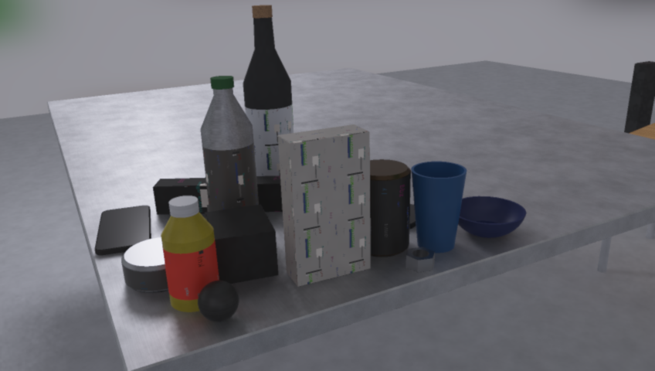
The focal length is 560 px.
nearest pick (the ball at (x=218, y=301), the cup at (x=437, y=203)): the ball
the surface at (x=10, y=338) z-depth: 1663 mm
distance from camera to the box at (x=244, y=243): 657 mm
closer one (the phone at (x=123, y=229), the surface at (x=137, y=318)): the surface at (x=137, y=318)
